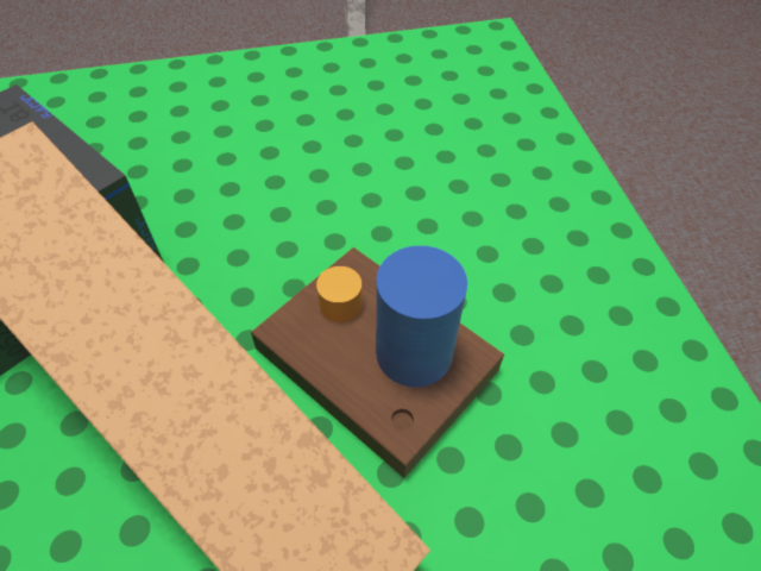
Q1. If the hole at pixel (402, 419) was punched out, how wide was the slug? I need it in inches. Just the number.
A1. 0.4

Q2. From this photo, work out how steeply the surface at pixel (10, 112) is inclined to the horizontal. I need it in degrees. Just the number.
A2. 0

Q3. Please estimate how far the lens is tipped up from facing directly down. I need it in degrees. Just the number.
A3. 36

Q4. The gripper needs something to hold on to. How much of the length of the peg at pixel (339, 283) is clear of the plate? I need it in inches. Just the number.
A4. 0.7

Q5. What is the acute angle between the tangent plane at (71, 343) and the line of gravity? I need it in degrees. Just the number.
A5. 71

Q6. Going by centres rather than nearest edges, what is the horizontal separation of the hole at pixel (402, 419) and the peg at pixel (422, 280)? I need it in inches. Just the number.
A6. 1.3

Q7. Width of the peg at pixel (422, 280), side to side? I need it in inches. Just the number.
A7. 1.4

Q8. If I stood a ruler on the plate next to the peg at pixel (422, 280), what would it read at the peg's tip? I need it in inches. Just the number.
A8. 2.2

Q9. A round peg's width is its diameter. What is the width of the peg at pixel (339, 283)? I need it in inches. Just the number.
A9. 0.8

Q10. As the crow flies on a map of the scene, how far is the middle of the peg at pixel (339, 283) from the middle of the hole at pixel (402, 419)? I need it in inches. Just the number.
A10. 2.6

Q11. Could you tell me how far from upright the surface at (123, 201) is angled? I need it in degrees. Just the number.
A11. 0

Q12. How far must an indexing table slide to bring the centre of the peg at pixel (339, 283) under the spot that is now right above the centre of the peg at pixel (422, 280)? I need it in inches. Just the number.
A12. 1.7

